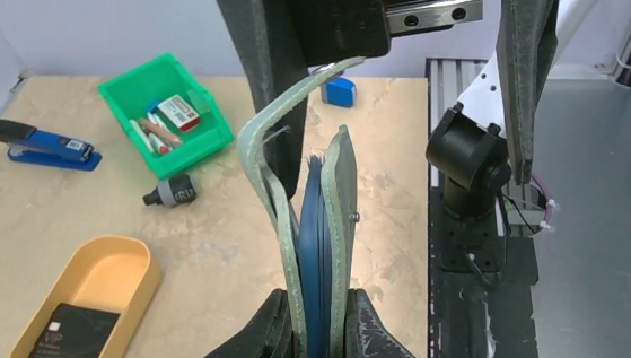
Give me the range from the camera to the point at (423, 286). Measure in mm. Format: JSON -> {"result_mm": 551}
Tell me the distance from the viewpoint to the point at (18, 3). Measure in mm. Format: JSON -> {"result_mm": 845}
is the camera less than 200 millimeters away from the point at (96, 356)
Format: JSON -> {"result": false}
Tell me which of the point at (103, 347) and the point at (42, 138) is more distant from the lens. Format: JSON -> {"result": "point at (42, 138)"}
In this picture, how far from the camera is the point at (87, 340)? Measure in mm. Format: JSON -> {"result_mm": 527}
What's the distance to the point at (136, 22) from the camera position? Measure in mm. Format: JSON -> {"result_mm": 832}
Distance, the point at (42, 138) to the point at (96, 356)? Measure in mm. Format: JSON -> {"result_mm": 359}
